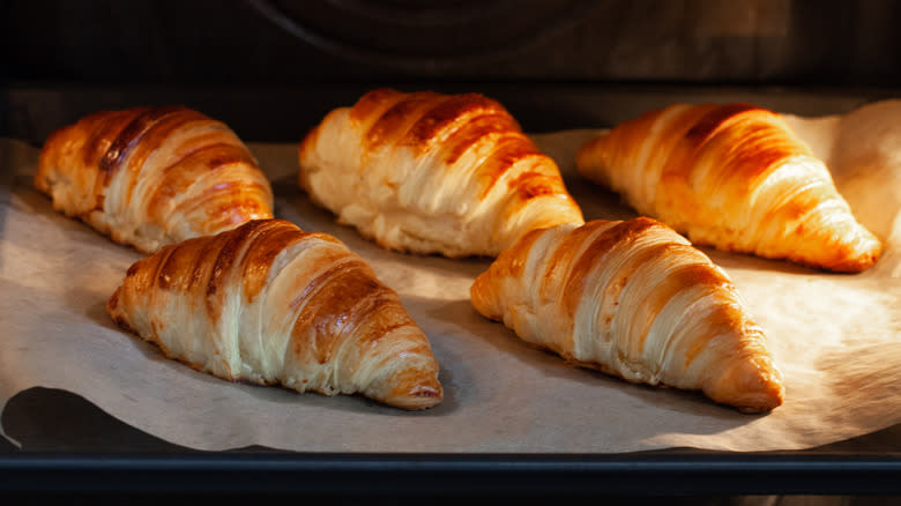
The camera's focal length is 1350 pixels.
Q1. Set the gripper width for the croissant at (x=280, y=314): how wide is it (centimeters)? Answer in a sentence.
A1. The width across the croissant at (x=280, y=314) works out to 6.0 cm.

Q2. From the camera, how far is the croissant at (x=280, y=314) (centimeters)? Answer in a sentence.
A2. The photo places the croissant at (x=280, y=314) at a depth of 50.4 cm.

